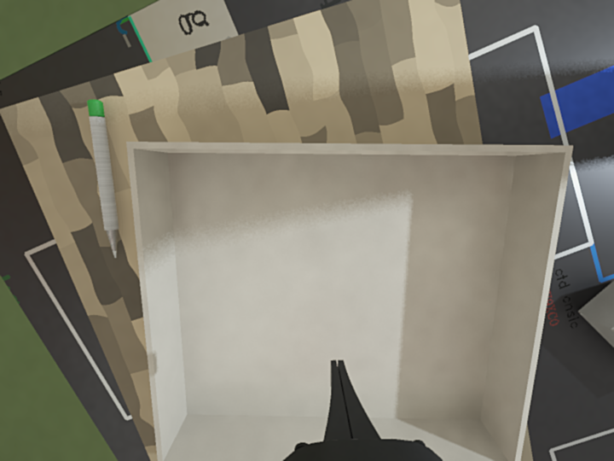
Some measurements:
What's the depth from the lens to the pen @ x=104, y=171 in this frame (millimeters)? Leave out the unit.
222
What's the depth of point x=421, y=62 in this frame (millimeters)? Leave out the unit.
213
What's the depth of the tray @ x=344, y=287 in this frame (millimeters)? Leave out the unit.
242
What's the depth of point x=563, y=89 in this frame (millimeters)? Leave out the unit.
216
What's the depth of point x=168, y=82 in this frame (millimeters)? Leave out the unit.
218
